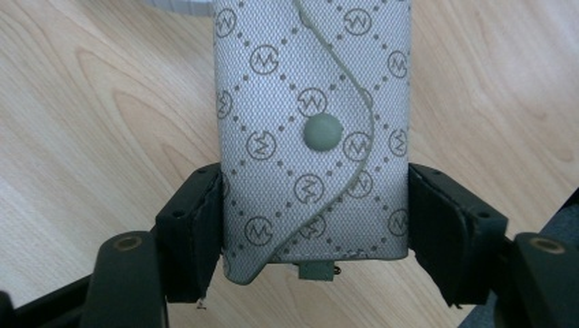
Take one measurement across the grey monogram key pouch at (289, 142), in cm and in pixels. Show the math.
Physical span: about 5.4 cm
Endpoints: (220, 142), (406, 142)
Span in the image = 406 - 220 = 186 px
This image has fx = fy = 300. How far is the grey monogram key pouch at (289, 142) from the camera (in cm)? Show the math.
Depth = focal length * physical span / span in the image = 300 * 5.4 / 186 = 8.7 cm
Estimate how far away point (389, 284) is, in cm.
19.9
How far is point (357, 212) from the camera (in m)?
0.086
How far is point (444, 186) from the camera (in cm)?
7.9
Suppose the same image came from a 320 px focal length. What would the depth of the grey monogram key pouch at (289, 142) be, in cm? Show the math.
Depth = focal length * physical span / span in the image = 320 * 5.4 / 186 = 9.3 cm
